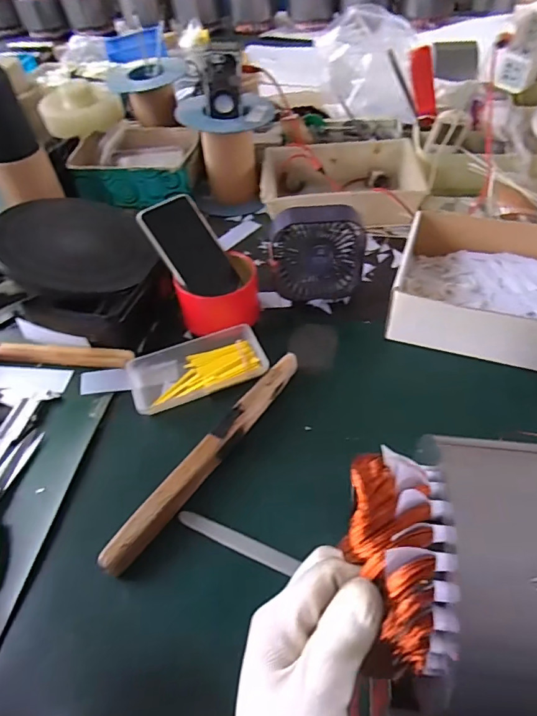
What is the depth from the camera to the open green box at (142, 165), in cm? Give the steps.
Opposite edges: (67, 165), (199, 165)
True size across the line of sight ≈ 23.5 cm
Size in the image = 199 - 67 = 132 px
Focal length ≈ 450 px
Depth = focal length · true size / size in the image = 450 · 23.5 / 132 = 80.1 cm
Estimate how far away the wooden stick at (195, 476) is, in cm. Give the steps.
Opposite edges: (296, 356), (103, 570)
True size across the line of sight ≈ 28.8 cm
Size in the image = √((296 - 103)² + (570 - 356)²) = 288 px
Depth = focal length · true size / size in the image = 450 · 28.8 / 288 = 45.0 cm
